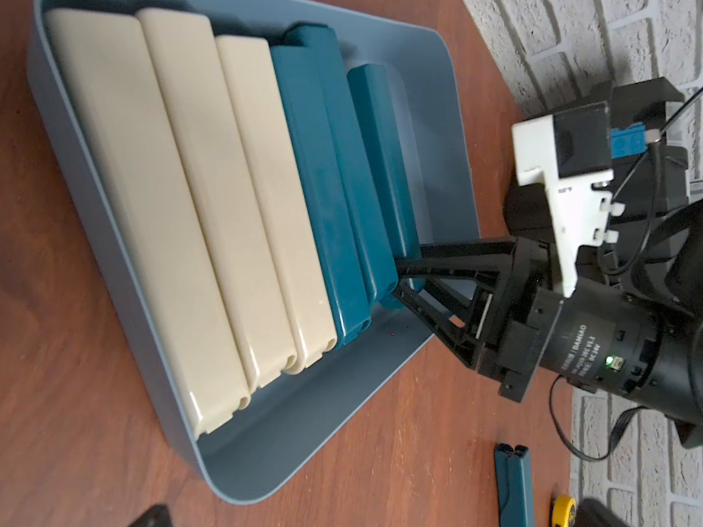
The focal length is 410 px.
- closer: the surface at x=135, y=378 or the surface at x=3, y=455: The surface at x=3, y=455.
- the surface at x=160, y=1 z-depth: 162 mm.
- the surface at x=427, y=49 distance to camera: 301 mm.
- the surface at x=296, y=192 depth from viewpoint: 198 mm.
- the surface at x=342, y=149 vs the surface at x=165, y=418 farther: The surface at x=342, y=149.
